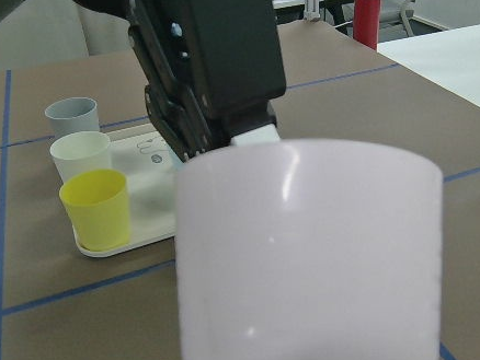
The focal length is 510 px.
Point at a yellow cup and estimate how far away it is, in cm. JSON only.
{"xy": [95, 196], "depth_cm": 62.6}
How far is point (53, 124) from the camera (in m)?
0.760
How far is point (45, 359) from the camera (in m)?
0.491
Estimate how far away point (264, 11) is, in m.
0.199
